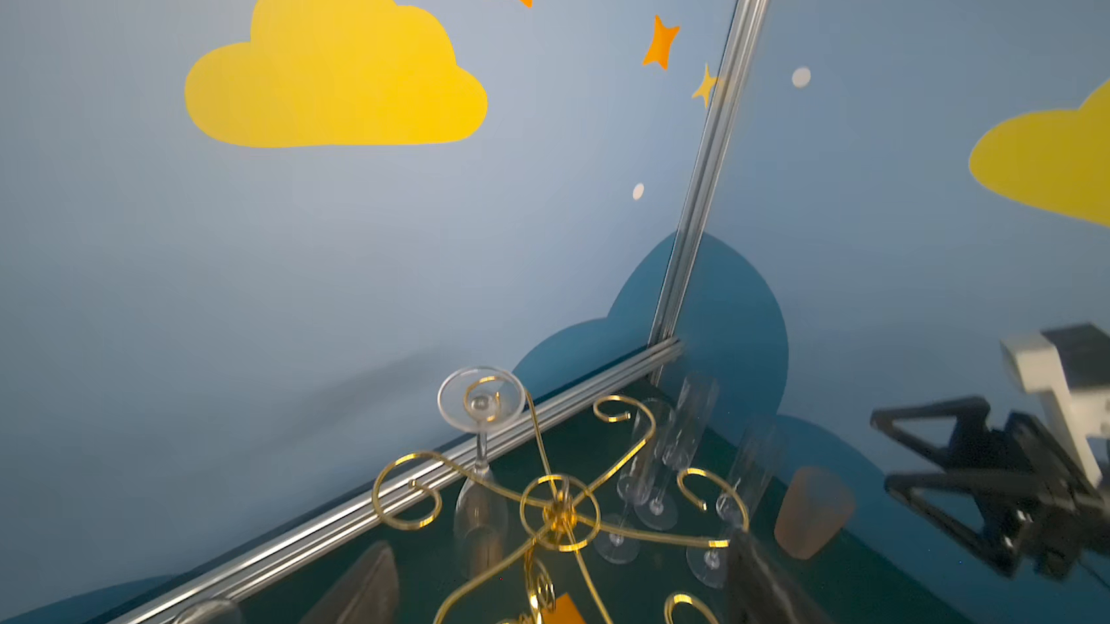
1. Quick question, how long is the frosted cup at (818, 505)?
about 12.4 centimetres
2. So how far away from us is the frosted cup at (818, 505) in this picture?
about 61.1 centimetres
